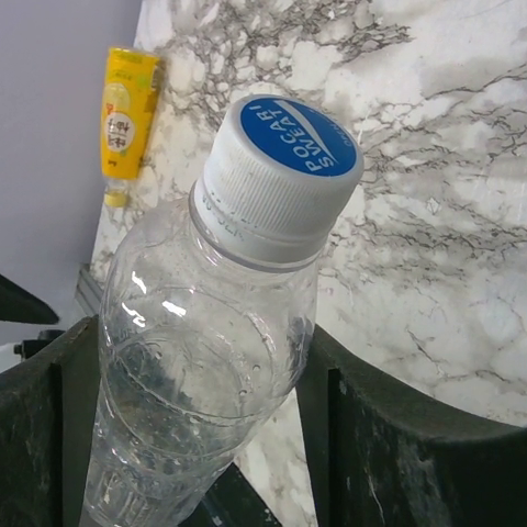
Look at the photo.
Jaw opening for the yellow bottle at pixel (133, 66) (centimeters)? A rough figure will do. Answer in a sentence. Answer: From the image, the width of the yellow bottle at pixel (133, 66) is estimated at 6 centimeters.
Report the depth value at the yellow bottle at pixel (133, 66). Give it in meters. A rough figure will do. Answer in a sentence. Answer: Relative to the camera, the yellow bottle at pixel (133, 66) sits at a depth of 0.61 meters.
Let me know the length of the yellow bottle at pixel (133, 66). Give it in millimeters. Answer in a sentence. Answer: From one end to the other, the yellow bottle at pixel (133, 66) is roughly 218 millimeters.
